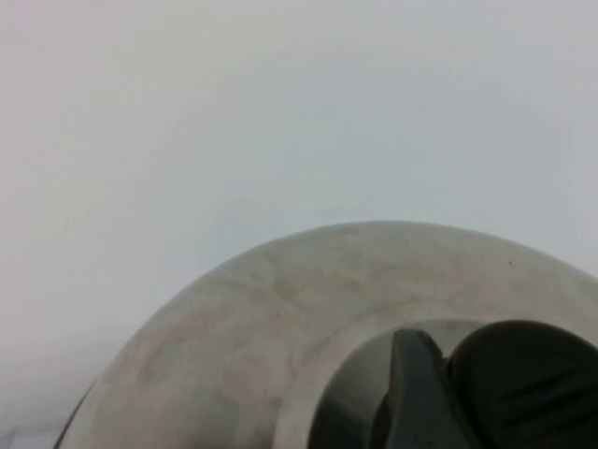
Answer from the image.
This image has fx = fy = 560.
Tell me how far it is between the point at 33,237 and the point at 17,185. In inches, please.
1.5
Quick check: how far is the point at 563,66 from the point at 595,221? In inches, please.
5.7
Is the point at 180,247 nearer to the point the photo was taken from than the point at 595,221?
yes
